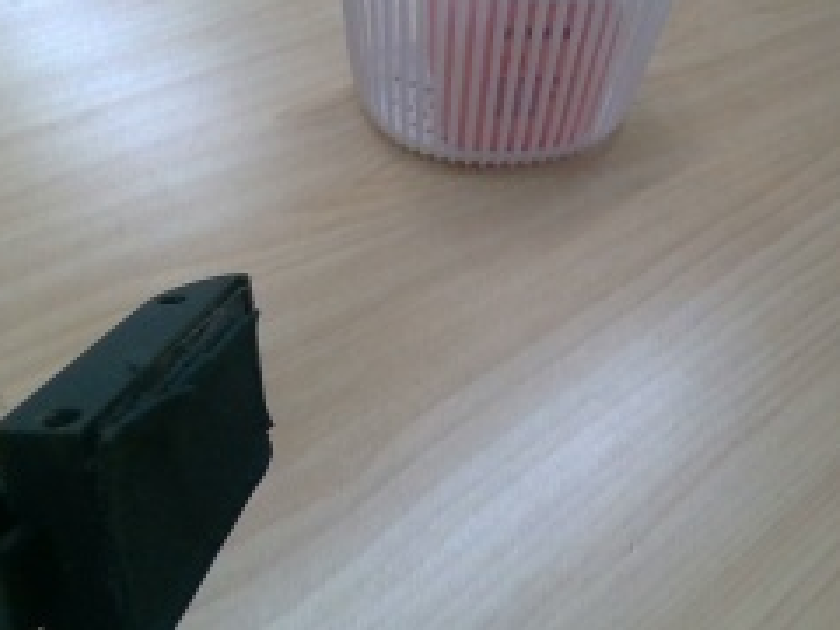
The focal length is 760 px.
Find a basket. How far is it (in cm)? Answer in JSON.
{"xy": [509, 15], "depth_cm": 26.4}
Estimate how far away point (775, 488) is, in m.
0.250
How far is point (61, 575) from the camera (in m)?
0.068
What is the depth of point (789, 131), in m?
0.367
